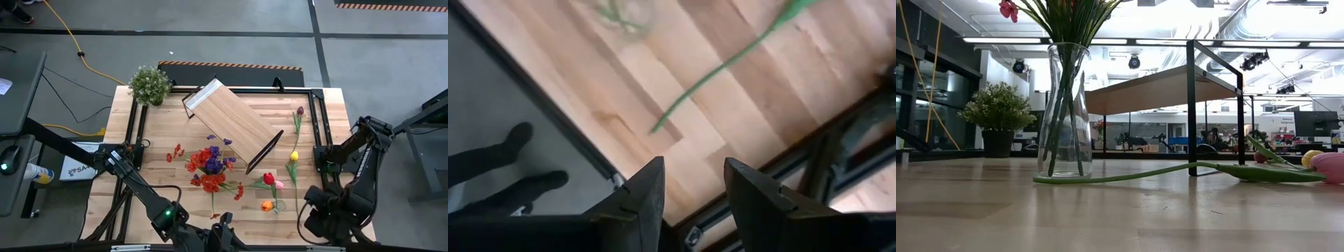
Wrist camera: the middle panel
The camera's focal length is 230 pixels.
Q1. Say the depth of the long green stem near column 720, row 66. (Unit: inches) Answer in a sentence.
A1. It's roughly 9.9 inches from the lens.

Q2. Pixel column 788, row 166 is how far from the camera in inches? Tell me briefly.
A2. Close to 10.1 inches.

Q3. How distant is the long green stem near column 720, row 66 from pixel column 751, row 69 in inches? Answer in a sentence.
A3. My estimate is 1.3 inches.

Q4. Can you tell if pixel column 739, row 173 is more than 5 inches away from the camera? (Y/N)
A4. N.

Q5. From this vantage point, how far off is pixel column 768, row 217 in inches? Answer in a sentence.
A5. Its depth is about 2.6 inches.

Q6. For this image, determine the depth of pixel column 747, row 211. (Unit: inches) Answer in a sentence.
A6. Pixel column 747, row 211 sits about 3.1 inches away.

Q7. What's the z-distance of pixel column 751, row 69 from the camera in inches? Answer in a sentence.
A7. Pixel column 751, row 69 sits about 9.8 inches away.

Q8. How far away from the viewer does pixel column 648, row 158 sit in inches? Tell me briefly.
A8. Approximately 11.1 inches.

